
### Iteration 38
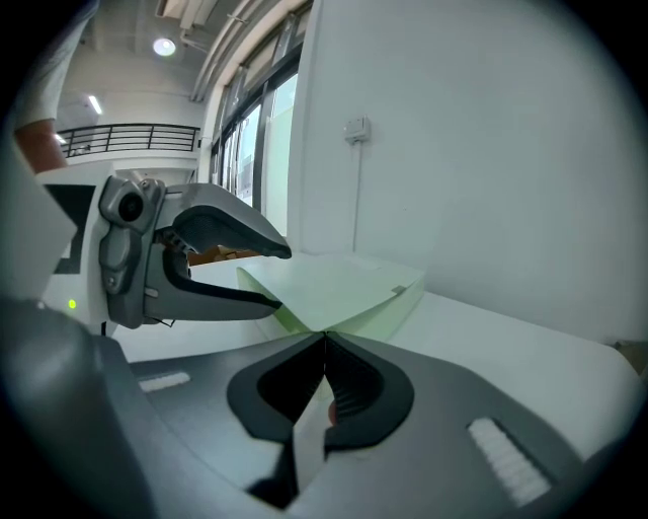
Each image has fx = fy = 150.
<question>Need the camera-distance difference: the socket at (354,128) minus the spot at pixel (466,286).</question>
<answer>10.6 cm</answer>
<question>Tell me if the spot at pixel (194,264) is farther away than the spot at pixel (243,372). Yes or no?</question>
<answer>yes</answer>

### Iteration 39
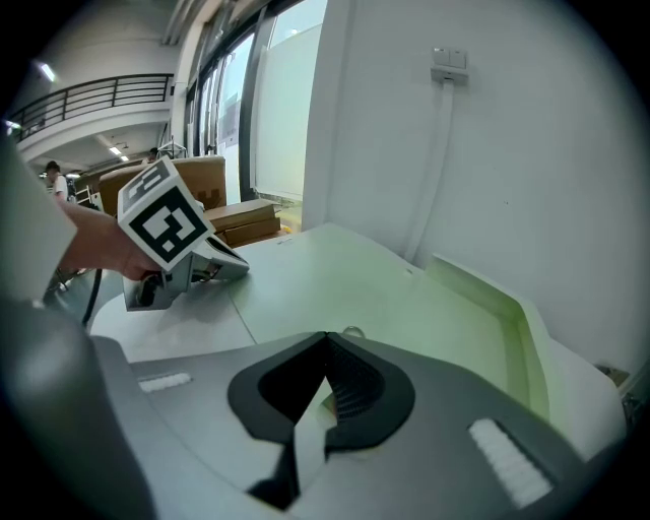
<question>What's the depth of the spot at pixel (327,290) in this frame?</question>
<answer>23.9 cm</answer>
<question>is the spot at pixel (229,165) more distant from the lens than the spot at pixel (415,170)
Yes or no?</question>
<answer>yes</answer>
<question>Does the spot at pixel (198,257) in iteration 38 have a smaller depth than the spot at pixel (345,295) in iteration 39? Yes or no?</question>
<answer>no</answer>
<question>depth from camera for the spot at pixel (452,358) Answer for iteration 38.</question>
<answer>14.6 cm</answer>
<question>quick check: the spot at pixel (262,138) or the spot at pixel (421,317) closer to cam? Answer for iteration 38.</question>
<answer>the spot at pixel (421,317)</answer>
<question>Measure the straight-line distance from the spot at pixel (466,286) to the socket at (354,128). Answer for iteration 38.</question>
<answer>61.1 cm</answer>
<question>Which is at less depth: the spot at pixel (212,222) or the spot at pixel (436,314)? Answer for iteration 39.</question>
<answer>the spot at pixel (436,314)</answer>
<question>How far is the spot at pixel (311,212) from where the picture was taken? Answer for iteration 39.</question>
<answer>49.1 cm</answer>
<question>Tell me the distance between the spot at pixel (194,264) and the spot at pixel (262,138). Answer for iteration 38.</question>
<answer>145.7 cm</answer>
